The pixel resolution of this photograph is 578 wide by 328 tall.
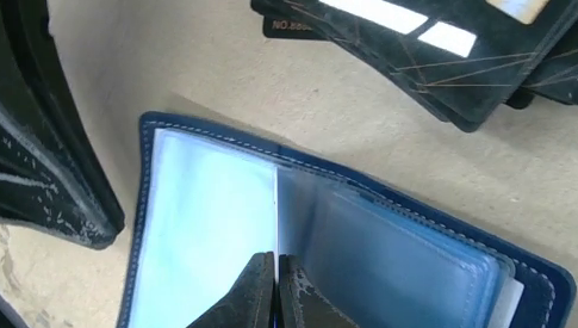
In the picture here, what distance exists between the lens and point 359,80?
165mm

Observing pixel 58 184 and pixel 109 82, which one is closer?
pixel 58 184

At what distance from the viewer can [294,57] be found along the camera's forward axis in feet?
0.58

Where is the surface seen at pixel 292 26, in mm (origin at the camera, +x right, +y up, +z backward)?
(1, 46, -175)

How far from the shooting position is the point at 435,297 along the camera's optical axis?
0.476 feet

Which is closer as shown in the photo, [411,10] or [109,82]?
[411,10]

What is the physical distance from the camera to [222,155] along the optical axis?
18.6 centimetres

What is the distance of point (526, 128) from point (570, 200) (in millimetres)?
22

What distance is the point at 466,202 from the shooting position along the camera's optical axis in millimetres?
150

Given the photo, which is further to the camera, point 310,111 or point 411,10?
point 310,111

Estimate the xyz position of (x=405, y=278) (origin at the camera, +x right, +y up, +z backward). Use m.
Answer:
(0.034, -0.033, -0.150)

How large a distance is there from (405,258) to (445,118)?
0.05 meters

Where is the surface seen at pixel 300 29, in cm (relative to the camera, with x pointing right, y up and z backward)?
(0.4, 4.5, -17.4)

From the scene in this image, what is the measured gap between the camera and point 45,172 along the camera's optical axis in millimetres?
170

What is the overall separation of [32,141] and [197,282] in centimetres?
8.0

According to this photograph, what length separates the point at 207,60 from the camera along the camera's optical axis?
19.7 centimetres

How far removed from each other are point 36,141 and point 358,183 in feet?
0.33

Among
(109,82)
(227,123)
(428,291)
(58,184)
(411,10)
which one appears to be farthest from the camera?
(109,82)

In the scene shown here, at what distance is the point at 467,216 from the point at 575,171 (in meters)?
0.03

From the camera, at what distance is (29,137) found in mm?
154

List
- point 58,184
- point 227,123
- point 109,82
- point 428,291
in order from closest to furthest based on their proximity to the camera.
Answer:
point 428,291
point 58,184
point 227,123
point 109,82

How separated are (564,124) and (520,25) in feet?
0.12

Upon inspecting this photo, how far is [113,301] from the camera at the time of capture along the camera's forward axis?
0.23 meters
